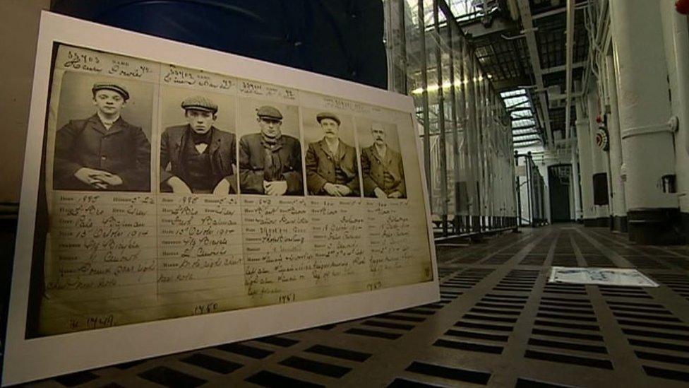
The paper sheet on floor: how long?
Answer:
27.0 centimeters.
